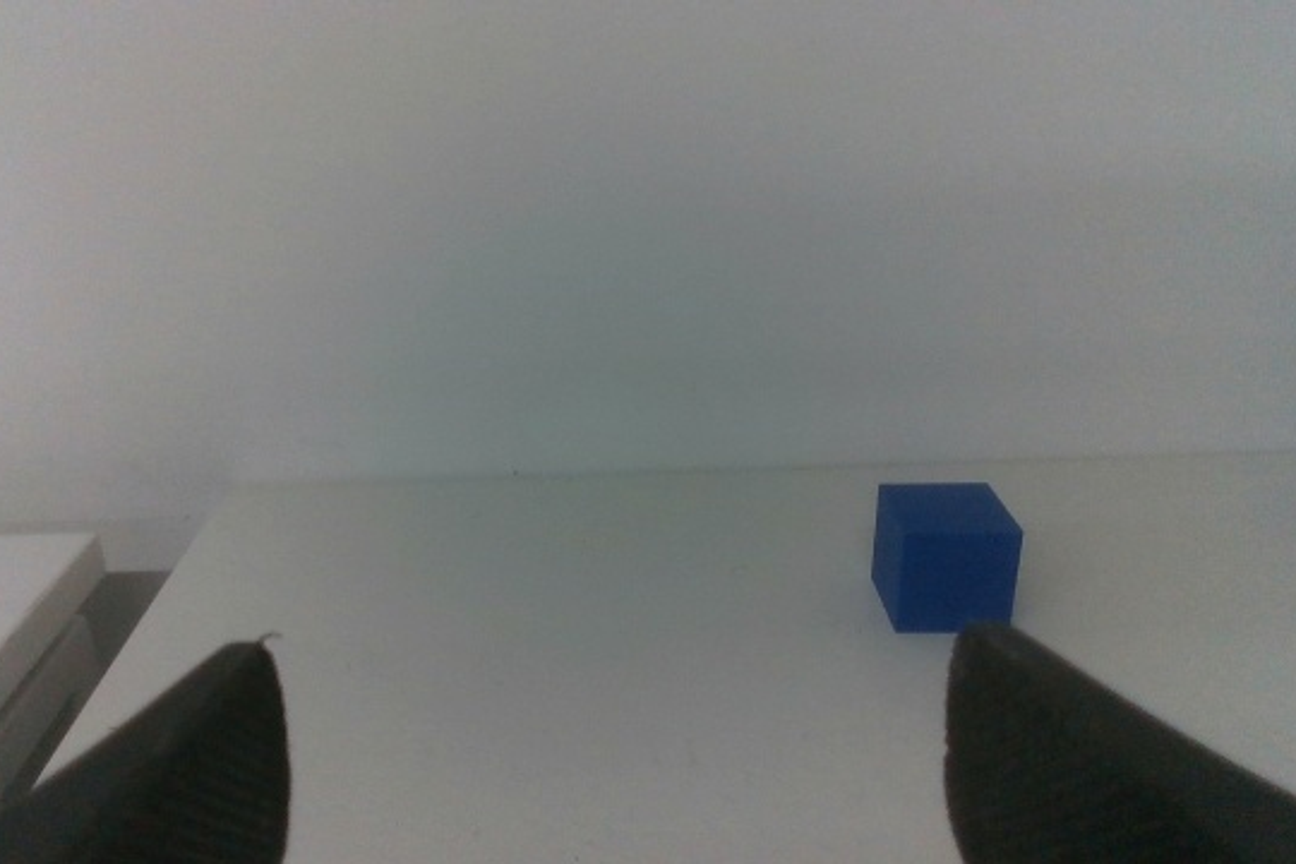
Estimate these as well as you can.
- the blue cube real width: 2.4 in.
